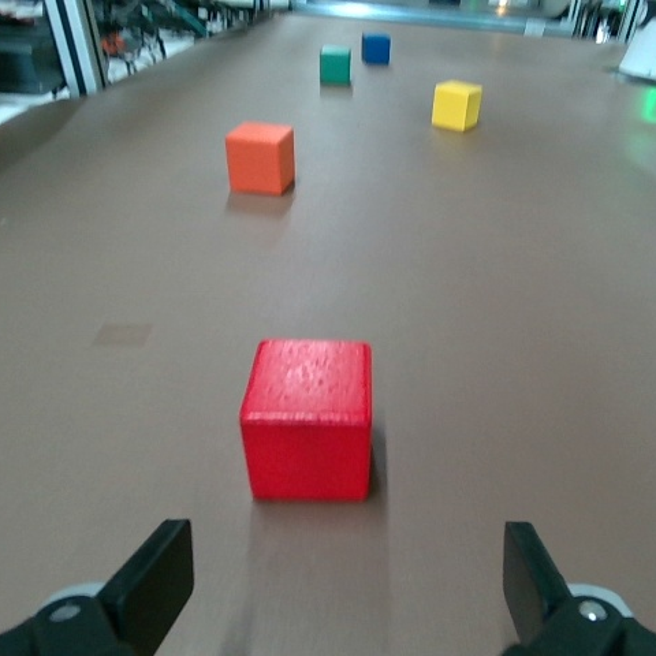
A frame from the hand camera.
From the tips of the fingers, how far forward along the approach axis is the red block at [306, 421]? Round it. The red block at [306, 421]: 4cm.
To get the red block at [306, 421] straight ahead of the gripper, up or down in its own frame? It's up.
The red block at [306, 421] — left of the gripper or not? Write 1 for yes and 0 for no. 1
